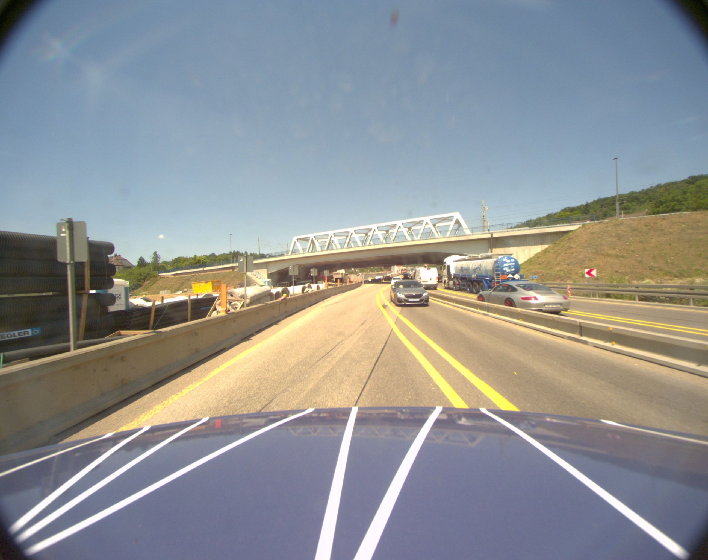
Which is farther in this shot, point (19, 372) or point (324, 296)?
point (324, 296)

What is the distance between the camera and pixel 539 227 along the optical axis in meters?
38.3

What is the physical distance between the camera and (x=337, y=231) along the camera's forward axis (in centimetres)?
7248

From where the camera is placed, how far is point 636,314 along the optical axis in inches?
386

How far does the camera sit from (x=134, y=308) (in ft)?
38.7

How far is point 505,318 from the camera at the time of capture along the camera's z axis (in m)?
8.30

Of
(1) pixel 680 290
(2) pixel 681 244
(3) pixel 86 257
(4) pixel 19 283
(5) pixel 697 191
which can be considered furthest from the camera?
(5) pixel 697 191

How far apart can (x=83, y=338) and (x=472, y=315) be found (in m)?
12.6

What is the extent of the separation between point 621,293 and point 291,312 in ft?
55.1

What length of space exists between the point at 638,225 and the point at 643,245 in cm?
573

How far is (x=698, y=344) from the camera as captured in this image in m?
5.68

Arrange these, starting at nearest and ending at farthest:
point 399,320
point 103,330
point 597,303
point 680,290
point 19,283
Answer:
point 19,283 → point 103,330 → point 399,320 → point 680,290 → point 597,303

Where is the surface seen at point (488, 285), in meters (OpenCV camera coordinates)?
(9.70, 0.22, 18.13)

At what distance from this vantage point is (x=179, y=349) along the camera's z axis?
4.41m

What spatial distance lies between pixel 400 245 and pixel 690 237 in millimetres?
32752

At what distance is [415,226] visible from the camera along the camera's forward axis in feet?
236

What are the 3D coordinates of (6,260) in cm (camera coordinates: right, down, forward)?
(-711, -45, 506)

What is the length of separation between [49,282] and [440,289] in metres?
29.0

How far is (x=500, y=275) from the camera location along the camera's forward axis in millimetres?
16867

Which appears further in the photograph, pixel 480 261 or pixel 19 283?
pixel 480 261

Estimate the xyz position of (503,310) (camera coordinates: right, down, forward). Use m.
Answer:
(5.06, 0.95, 8.52)

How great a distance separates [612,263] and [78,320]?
36.7m

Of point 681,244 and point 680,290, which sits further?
point 681,244
